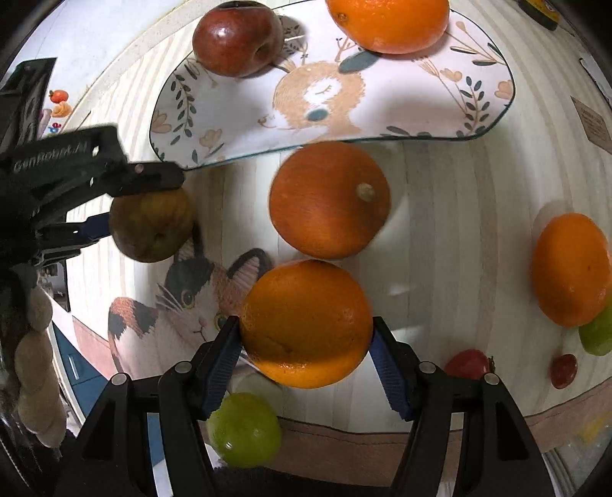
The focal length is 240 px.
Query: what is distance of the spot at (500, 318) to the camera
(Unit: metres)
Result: 0.104 metres or so.
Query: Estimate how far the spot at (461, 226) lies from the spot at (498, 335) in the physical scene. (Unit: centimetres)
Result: It comes to 7.3 centimetres.
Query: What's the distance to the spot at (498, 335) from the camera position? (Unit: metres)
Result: 0.104 metres.
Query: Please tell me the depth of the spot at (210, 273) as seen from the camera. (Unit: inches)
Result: Its depth is about 6.5 inches.
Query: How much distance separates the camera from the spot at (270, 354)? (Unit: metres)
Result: Somewhere near 0.090 metres.
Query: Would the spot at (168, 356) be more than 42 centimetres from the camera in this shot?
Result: no
